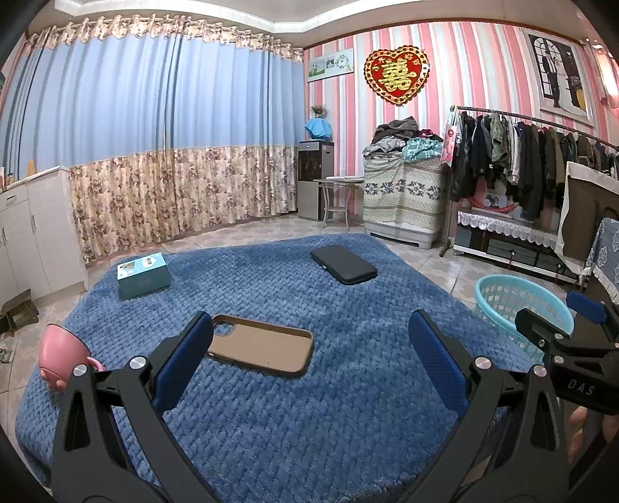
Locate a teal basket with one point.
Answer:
(518, 306)

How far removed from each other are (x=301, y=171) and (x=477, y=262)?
94.84 inches

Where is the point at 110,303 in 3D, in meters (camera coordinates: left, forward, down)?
(0.379, 0.326, 0.110)

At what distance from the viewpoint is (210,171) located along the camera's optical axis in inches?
95.75

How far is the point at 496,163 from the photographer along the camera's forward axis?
142.9 cm

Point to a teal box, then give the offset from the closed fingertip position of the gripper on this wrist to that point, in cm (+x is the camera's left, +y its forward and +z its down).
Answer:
(143,276), offset (31.7, 24.4, 2.2)

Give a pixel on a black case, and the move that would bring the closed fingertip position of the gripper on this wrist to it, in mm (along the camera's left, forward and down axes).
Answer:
[343, 264], offset (-71, 362, 3)

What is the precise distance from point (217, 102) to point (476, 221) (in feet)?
9.56

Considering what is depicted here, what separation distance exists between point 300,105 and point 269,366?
3518 mm

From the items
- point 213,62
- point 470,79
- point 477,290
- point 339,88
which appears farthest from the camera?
point 339,88

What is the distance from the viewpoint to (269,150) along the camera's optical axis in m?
2.87

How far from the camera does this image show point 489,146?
1.42 metres

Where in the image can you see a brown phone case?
(260,345)

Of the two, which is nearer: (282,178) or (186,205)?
(186,205)

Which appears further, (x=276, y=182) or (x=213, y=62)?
(x=276, y=182)

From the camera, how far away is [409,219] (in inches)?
82.48

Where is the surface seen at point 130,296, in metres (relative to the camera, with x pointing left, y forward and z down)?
(0.347, 0.361, 0.099)

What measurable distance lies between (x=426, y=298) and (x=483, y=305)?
11.1cm

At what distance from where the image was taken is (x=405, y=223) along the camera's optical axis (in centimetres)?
213.6

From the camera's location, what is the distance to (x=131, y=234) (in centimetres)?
189.7

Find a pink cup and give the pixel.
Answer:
(64,354)

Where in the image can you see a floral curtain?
(174, 194)

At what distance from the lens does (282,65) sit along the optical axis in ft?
8.60
